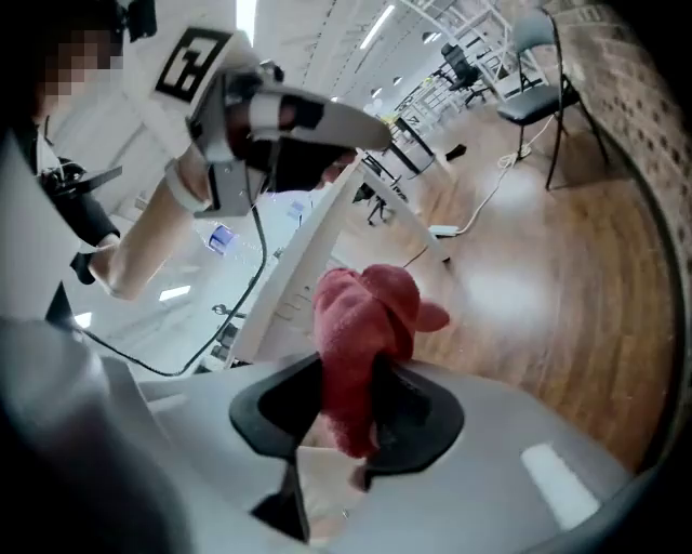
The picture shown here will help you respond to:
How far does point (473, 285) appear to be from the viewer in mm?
694

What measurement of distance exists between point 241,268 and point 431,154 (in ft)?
16.456

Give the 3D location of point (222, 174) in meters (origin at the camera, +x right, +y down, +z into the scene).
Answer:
(-0.107, -0.082, 0.104)

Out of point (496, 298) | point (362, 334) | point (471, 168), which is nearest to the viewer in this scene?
point (362, 334)

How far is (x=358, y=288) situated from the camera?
0.341 ft

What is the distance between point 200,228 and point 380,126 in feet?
1.398

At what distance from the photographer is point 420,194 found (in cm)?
164.0

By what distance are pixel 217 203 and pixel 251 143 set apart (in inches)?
2.52

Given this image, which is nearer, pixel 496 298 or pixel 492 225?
pixel 496 298

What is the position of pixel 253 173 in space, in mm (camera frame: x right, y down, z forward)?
(-82, -84, 115)

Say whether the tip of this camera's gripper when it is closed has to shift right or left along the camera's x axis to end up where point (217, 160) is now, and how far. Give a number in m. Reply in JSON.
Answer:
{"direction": "left", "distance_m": 0.094}

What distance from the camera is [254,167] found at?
113mm

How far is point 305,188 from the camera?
16.5 centimetres

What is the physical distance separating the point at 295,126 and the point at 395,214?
76.84 inches

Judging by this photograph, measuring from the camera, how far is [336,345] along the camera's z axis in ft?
0.280

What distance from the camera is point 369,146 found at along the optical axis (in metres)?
0.110

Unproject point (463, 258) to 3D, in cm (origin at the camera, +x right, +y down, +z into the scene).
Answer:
(64.1, -8.1, 81.8)

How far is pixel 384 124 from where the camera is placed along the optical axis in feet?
0.330

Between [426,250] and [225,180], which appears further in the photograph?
[426,250]

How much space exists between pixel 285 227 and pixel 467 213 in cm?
444.0

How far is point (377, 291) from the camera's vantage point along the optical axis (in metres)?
0.100

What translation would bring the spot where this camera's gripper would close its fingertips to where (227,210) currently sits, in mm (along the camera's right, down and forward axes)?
(-105, -110, 18)

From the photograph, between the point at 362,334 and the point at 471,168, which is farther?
the point at 471,168

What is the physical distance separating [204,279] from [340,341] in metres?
5.475

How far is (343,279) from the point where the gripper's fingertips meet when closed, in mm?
48

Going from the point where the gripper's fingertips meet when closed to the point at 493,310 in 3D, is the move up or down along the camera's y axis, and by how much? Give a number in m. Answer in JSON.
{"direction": "down", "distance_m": 0.107}

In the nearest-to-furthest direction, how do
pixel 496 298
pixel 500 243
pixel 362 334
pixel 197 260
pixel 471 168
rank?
1. pixel 362 334
2. pixel 496 298
3. pixel 500 243
4. pixel 471 168
5. pixel 197 260
